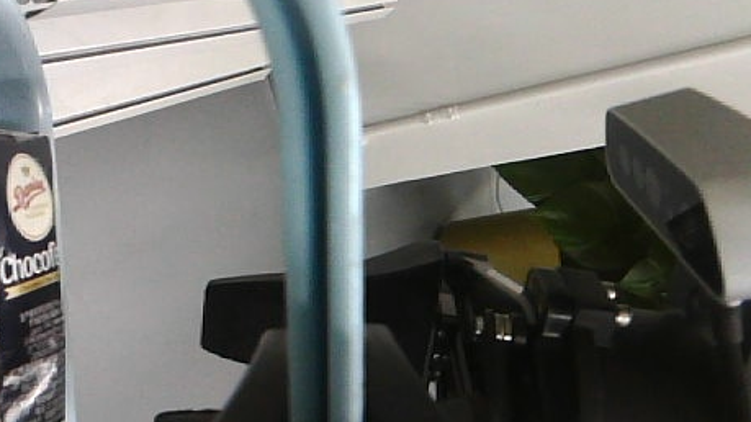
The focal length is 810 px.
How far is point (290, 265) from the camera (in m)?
0.09
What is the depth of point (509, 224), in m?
1.65
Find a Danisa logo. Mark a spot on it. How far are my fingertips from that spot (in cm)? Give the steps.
Where the fingertips would meet: at (329, 383), depth ≈ 12.0 cm
Danisa logo: at (30, 202), depth ≈ 23.1 cm
Forward = object depth - fingertip depth = 23.1 - 12.0 = 11.1 cm
Right of the fingertips ≈ -8.5 cm
Down from the fingertips ≈ -2.4 cm
Total distance = √(forward² + right² + down²) = √(11.1² + (-8.5)² + (-2.4)²) = 14.2 cm
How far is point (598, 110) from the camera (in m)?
1.17
